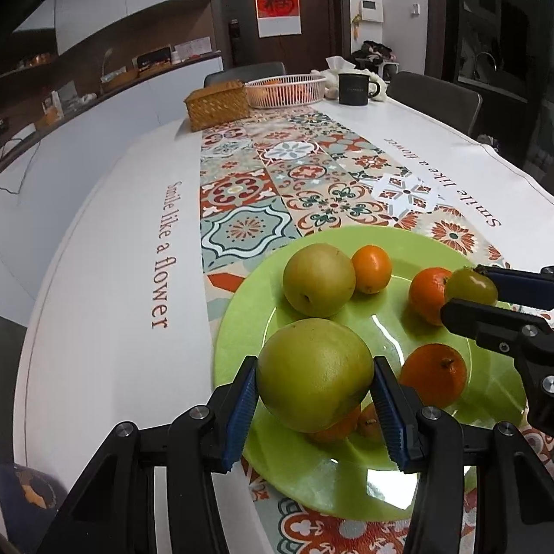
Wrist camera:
Measure the width of the green apple located at (314, 366) from the image. Measure in inches.
Approx. 1.8 in.
So how far away from us is the black mug located at (352, 83) in this picture (inches)?
Approx. 21.4 in.
Please compare the green apple located at (314, 366) and the pink basket and say which is nearer to the camera.
The green apple.
Let me know the depth of the green plate. Measure in inches.
Approx. 4.6 in.
